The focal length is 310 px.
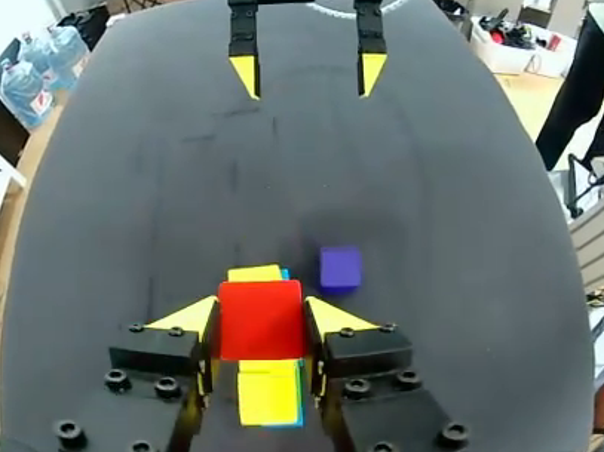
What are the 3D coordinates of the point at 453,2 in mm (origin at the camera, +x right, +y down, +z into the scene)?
(987, -1291, 1373)

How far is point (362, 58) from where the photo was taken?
0.219m

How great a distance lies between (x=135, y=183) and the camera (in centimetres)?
31.1

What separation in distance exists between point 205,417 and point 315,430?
0.090m

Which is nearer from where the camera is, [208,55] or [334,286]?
[334,286]

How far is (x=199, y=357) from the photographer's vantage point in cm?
7.7

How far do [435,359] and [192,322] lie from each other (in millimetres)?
229

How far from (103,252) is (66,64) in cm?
187.9

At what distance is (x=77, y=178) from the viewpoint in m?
0.313

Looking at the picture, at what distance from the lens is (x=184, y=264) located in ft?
0.899

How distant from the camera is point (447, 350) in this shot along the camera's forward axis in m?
0.240

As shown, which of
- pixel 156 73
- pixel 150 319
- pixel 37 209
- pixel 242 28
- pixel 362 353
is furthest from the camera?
pixel 156 73

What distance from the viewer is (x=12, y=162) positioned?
1.202m

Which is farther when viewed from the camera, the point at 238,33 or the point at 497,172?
the point at 497,172

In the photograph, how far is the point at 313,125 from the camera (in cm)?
33.7

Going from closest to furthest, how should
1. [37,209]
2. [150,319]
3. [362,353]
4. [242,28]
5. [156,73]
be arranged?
1. [362,353]
2. [242,28]
3. [150,319]
4. [37,209]
5. [156,73]

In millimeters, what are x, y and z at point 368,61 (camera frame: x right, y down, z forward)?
(57, -128, 219)

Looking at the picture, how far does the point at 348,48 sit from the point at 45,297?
1.672 feet

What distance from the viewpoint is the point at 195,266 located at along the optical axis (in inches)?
10.80

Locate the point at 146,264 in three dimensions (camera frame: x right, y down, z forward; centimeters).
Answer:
(-14.8, 4.1, 27.4)

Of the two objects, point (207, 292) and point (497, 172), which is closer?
point (207, 292)

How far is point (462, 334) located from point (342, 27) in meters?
0.450

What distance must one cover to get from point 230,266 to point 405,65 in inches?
13.72
